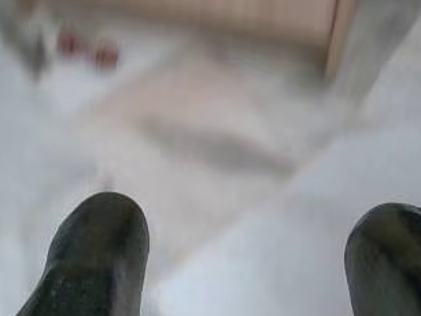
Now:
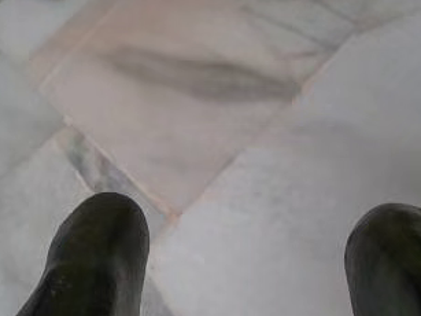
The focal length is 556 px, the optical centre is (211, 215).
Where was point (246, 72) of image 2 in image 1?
[254, 150]
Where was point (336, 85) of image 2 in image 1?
[326, 171]
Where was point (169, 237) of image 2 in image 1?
[174, 273]
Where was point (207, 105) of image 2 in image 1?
[219, 172]
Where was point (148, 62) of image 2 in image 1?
[174, 132]
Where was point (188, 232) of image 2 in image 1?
[191, 273]
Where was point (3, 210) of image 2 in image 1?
[35, 235]
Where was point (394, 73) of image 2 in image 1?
[373, 167]
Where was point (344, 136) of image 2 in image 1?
[329, 212]
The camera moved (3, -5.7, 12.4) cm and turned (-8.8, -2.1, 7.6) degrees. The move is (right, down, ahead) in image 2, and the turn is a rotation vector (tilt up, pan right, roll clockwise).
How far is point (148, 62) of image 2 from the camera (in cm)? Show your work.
Match in image 1: (174, 132)
Lens distortion: small
With the camera's turn undone = (174, 132) rotated by (8.8, 2.1, -7.6) degrees = (177, 47)
Shift in x = 177 − 148 = 29 px
Pixels from centre = 177 − 211 = -34 px
Depth = (focal length × move right − pixels from centre × move ahead) ÷ shift = (556 × 3 − (-34) × 12.4) ÷ 29 = (1668 − (-421.6)) ÷ 29 = 2089.6 ÷ 29 = 72.1 cm
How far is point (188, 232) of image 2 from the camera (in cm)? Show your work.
Match in image 1: (191, 273)
Lens distortion: small
With the camera's turn undone = (191, 273) rotated by (8.8, 2.1, -7.6) degrees = (214, 188)
Shift in y = 188 − 232 = -44 px
Pixels from centre = 188 − 215 = -27 px
Depth = (focal length × move down − pixels from centre × move ahead) ÷ shift = (556 × (-5.7) − (-27) × 12.4) ÷ (-44) = (-3169.2 − (-334.8)) ÷ (-44) = -2834.4 ÷ (-44) = 64.4 cm
